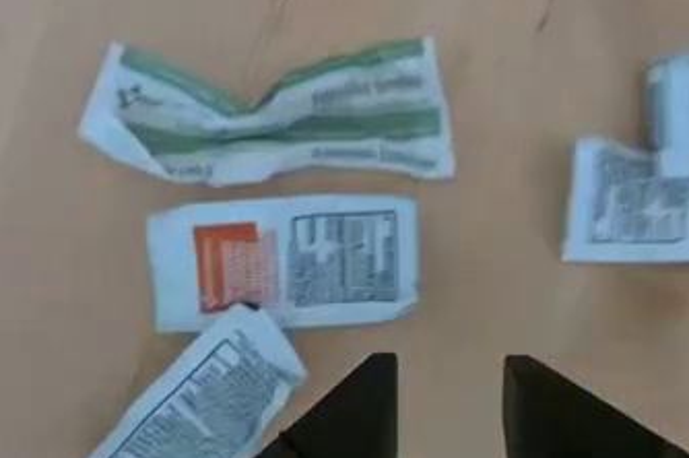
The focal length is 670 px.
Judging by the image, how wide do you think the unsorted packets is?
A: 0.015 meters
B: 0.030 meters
B

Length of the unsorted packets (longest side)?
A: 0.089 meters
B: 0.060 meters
B

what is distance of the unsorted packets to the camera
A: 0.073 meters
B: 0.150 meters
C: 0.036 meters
B

